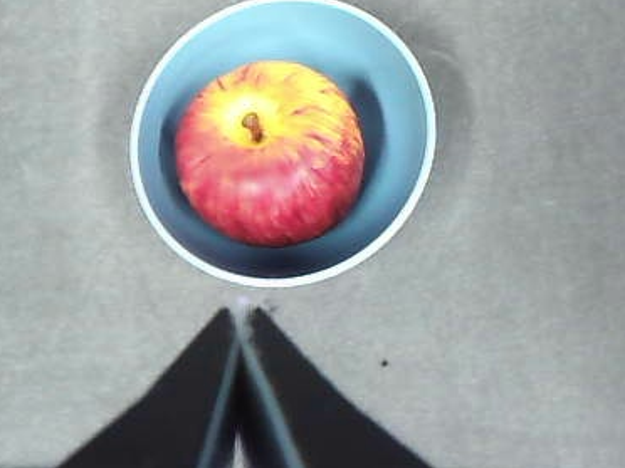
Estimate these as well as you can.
[request] How much distance separates the camera from the apple near (267, 151), in centimeters?
[reply] 28.0 cm
[request] Check whether the distance from the camera to the blue bowl near (392, 83) is below 20 cm.
[reply] no
[request] Would you say pixel (301, 460) is behind pixel (110, 275), depth-wise, from the camera's view?
[reply] no
